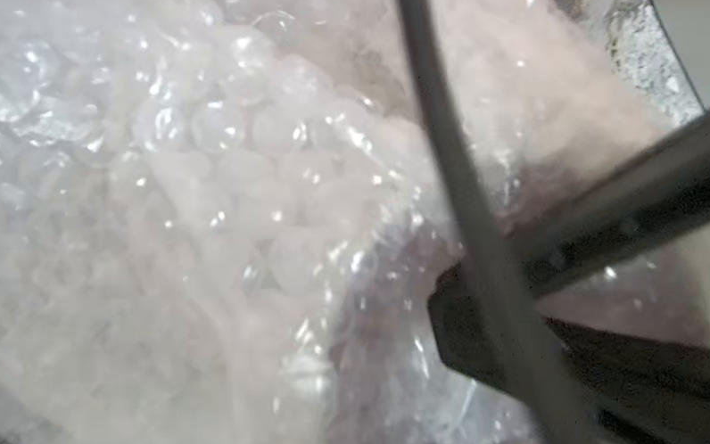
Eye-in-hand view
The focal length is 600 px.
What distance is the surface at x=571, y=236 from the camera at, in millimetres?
105mm

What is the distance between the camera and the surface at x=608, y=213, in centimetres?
9.8cm

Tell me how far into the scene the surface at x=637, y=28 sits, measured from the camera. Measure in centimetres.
21.9cm

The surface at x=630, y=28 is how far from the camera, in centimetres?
21.8cm

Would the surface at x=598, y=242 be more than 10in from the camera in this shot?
No

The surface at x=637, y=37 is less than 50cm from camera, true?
Yes

